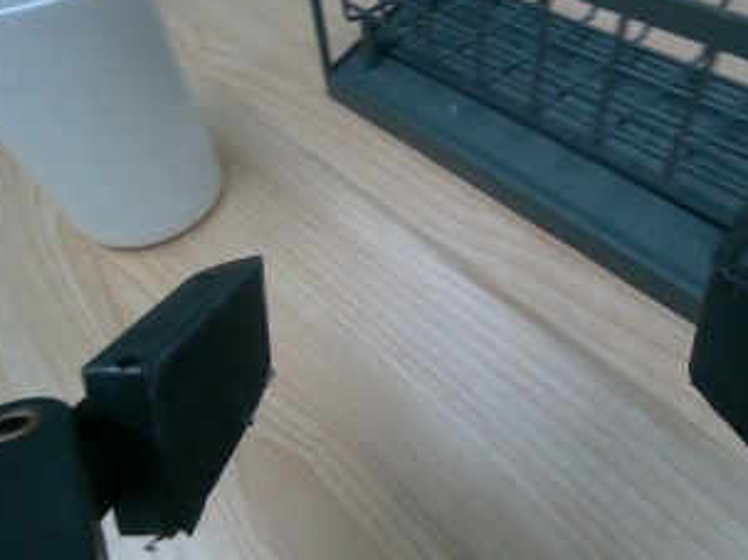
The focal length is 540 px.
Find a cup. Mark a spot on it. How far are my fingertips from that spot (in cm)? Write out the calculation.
Where the fingertips would meet: at (468, 294), depth ≈ 11.2 cm
Cup: at (43, 38), depth ≈ 15.3 cm
Ahead = object depth - fingertip depth = 15.3 - 11.2 = 4.1 cm
Right of the fingertips ≈ -11.9 cm
Down from the fingertips ≈ -7.1 cm
Total distance = √(ahead² + right² + down²) = √(4.1² + (-11.9)² + (-7.1)²) = 14.5 cm
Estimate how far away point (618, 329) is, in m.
0.20
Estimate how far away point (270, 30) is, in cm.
34.4
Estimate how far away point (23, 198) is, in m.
0.25
